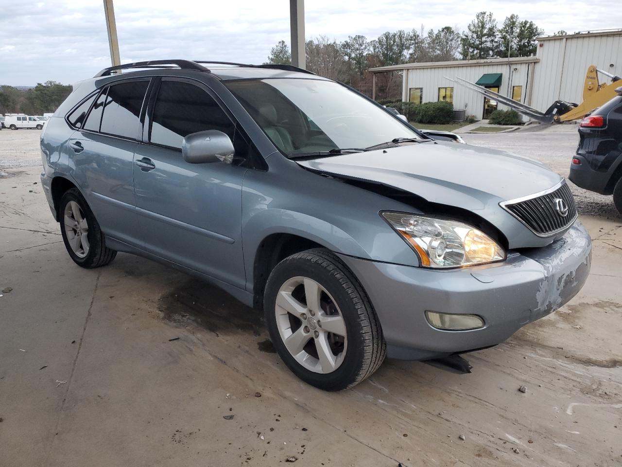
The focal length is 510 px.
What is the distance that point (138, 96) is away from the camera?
12.1 ft

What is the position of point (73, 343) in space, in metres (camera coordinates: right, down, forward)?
(-1.55, 0.71, 3.34)

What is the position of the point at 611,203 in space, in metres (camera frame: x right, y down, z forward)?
(4.06, -0.40, 6.93)

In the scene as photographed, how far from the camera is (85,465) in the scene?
7.33 ft

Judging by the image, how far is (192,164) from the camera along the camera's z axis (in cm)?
317

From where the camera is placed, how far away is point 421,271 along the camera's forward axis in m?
2.22

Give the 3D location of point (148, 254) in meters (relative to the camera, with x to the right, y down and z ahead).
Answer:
(-1.20, 0.15, 3.78)

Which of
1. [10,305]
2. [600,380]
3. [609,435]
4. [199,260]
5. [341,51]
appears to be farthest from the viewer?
[341,51]

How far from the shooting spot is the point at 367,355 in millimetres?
2436

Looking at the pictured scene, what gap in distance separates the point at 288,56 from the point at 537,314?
50.3 m

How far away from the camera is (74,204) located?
4.46 meters

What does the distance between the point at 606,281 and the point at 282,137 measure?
114 inches

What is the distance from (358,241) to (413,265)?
0.90 ft

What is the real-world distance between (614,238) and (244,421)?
4470 millimetres

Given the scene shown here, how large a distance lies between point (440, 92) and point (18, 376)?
31.7 m

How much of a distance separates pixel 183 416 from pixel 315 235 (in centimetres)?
112

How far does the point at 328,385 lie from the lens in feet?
8.72

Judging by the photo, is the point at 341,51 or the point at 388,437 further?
the point at 341,51

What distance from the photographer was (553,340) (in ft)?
10.5

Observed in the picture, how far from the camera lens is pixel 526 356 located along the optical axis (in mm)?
3037

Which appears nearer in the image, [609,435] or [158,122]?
[609,435]

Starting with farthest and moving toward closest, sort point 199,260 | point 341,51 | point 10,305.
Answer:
point 341,51, point 10,305, point 199,260

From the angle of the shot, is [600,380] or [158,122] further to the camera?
[158,122]
